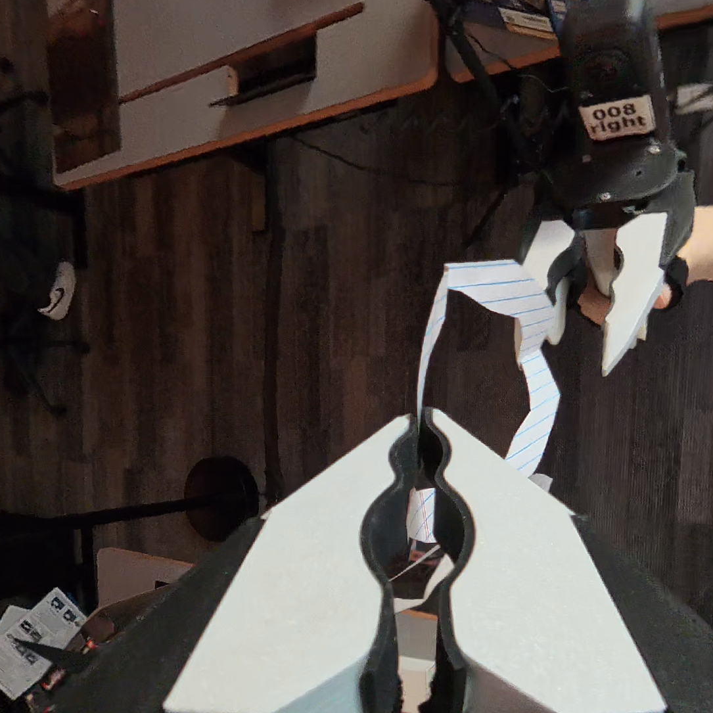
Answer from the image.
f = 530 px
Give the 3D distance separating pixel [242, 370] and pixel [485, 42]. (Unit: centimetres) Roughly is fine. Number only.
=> 156
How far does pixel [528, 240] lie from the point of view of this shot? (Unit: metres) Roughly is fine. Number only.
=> 0.34
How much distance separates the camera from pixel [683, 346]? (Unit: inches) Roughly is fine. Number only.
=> 57
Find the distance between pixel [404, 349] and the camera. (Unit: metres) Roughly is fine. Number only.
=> 1.94
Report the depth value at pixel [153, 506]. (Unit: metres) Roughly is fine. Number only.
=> 1.99
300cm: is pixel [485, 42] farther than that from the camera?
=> No.
